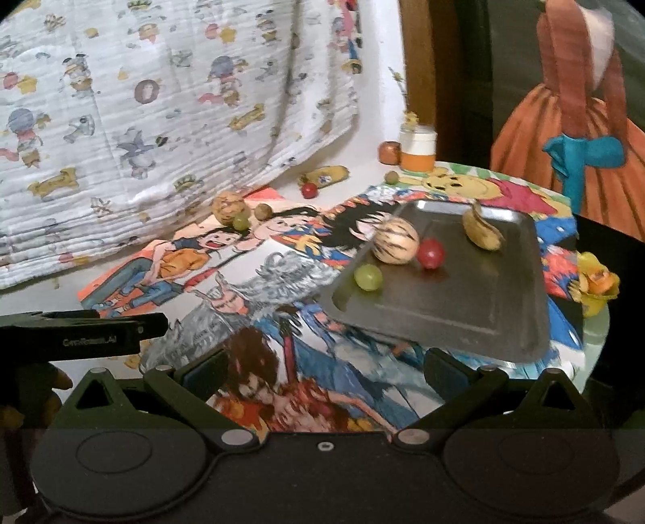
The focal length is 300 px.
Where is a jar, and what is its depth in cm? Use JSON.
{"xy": [419, 142], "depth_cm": 58.0}
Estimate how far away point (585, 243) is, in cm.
61.2
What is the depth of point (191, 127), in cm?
36.2
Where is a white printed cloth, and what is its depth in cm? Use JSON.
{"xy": [135, 110], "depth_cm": 29.1}
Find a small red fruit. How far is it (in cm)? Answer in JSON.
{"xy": [431, 253], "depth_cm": 30.2}
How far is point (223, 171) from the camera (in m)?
0.436
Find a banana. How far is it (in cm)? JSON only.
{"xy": [487, 237], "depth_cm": 31.3}
